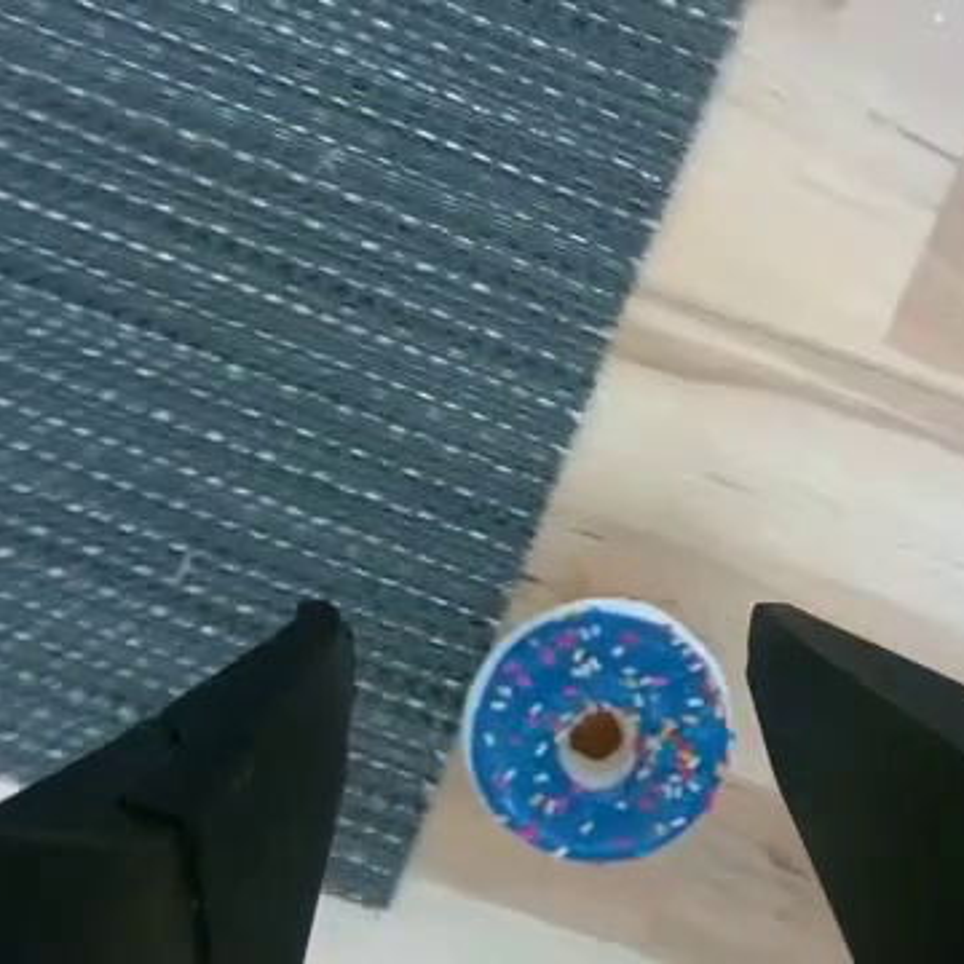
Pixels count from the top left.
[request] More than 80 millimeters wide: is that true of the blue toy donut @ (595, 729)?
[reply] nope
